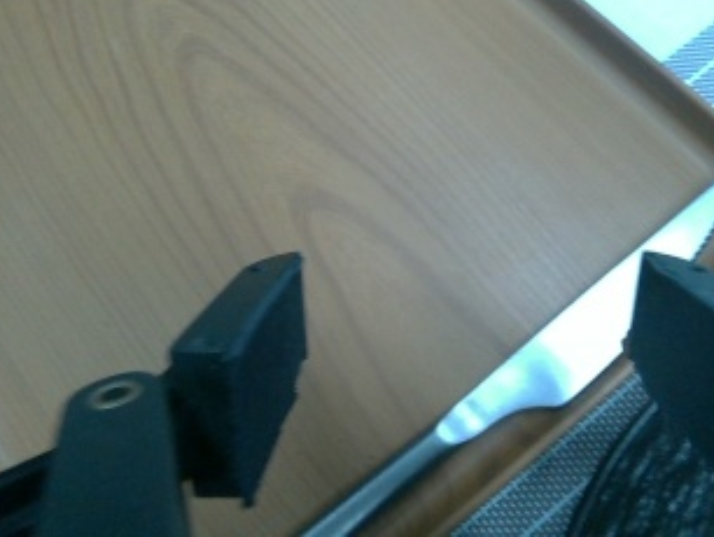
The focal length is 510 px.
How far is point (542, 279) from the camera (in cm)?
16.8
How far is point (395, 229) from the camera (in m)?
0.18
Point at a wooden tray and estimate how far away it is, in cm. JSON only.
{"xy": [421, 129], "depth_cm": 18.8}
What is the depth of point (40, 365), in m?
0.18
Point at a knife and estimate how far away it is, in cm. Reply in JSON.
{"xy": [558, 363], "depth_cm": 15.7}
